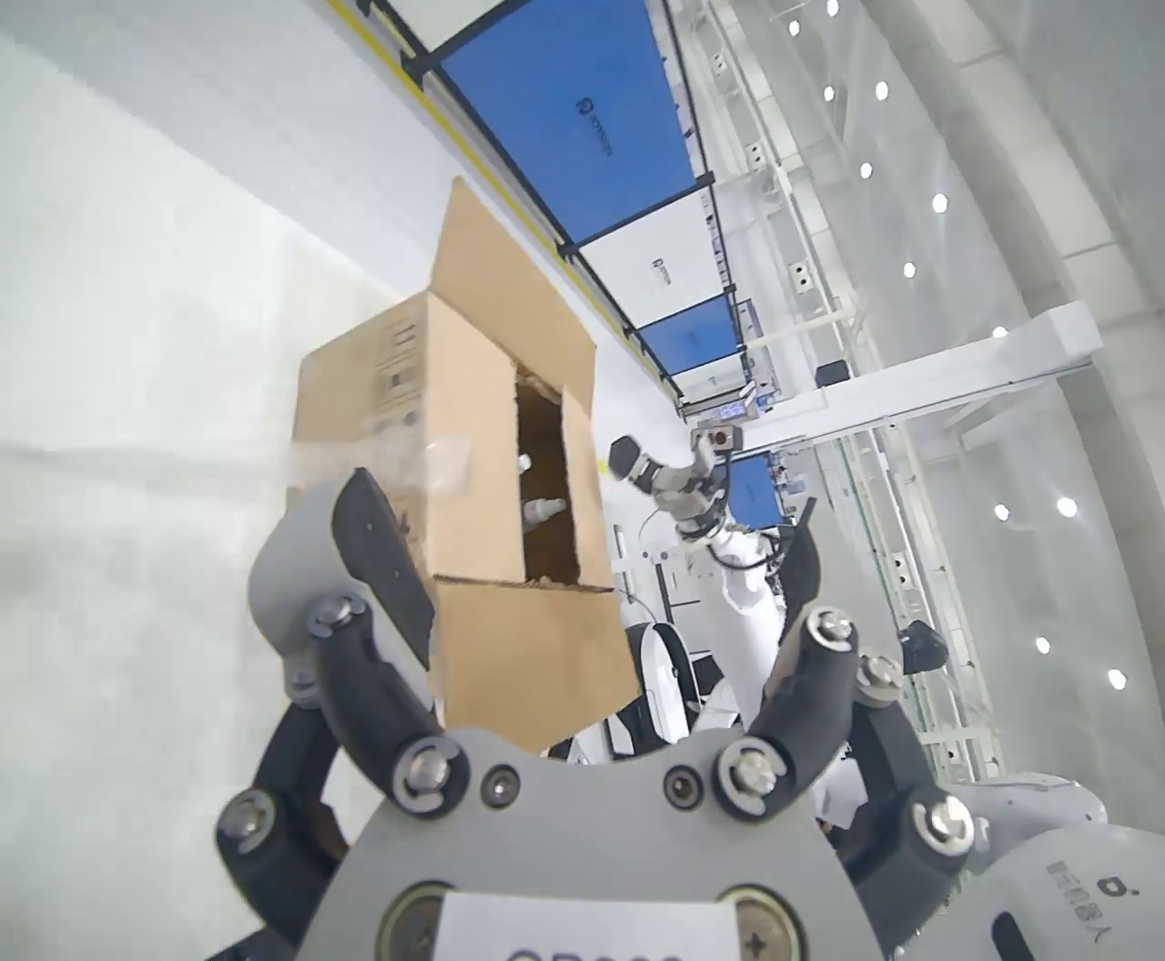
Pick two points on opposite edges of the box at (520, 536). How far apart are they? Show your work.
Real size ≈ 41.9 cm
Edge pixels: (397, 306), (614, 710)
Apparent size = √((614 − 397)² + (710 − 306)²) = 459 px
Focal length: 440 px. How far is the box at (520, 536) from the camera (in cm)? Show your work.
Distance = focal length × real size ÷ apparent size = 440 × 41.9 ÷ 459 = 40.2 cm
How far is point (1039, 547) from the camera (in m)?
6.787
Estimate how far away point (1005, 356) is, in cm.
607.2
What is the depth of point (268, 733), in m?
0.298
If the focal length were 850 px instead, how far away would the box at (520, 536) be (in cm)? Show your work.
Distance = focal length × real size ÷ apparent size = 850 × 41.9 ÷ 459 = 77.6 cm
